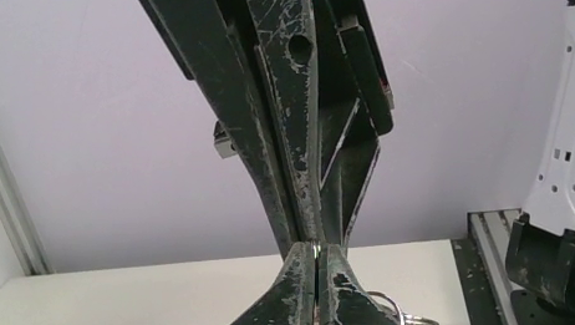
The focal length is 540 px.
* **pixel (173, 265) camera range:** 0.824m
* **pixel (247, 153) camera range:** 0.175m
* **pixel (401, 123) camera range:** 0.766m
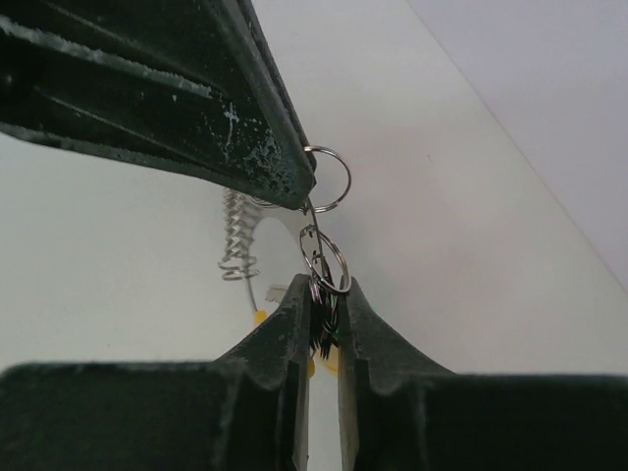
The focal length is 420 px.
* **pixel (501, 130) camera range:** 0.589m
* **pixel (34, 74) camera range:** 0.093m
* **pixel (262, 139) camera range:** 0.103m
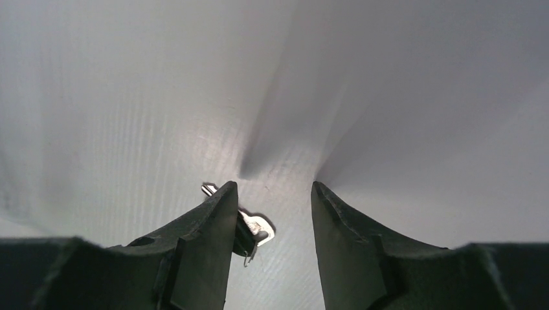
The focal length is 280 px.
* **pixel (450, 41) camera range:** 0.109m
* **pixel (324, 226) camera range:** 0.110m
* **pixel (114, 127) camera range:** 0.156m
